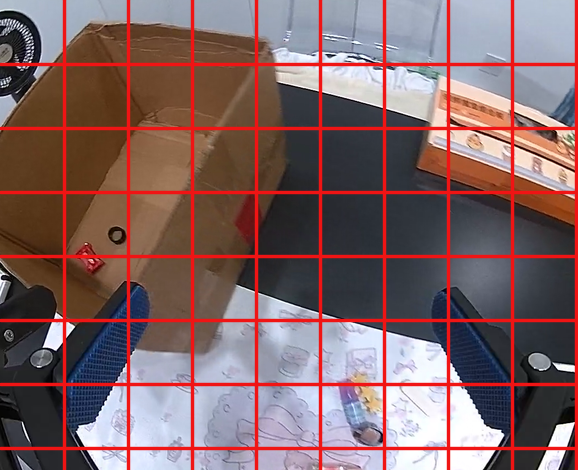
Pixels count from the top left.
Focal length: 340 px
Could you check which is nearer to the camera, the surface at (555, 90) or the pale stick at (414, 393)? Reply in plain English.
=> Weighing the surface at (555, 90) against the pale stick at (414, 393) for camera distance, the nearer is the pale stick at (414, 393).
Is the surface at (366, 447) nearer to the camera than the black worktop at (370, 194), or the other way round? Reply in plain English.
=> Of the black worktop at (370, 194) and the surface at (366, 447), the shallower in depth is the surface at (366, 447).
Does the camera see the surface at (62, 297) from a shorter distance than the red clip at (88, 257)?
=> yes
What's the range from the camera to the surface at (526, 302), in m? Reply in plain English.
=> Relative to the camera, the surface at (526, 302) sits at a depth of 0.392 meters.
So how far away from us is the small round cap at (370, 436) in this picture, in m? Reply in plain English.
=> The distance from the camera to the small round cap at (370, 436) comes out to 0.348 meters.
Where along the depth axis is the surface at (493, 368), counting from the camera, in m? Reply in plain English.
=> The estimated depth of the surface at (493, 368) from the camera is 0.078 meters.
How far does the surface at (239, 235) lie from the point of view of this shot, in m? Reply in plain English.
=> Looking through the camera, the surface at (239, 235) is about 0.369 meters away.
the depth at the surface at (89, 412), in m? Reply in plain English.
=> In camera coordinates, the surface at (89, 412) has a depth of 0.075 meters.
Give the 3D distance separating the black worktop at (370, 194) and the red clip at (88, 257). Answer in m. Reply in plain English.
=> The black worktop at (370, 194) and the red clip at (88, 257) sit about 0.412 meters from each other.
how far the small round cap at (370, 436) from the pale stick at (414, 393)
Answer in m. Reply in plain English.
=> The small round cap at (370, 436) and the pale stick at (414, 393) are 0.074 meters apart.
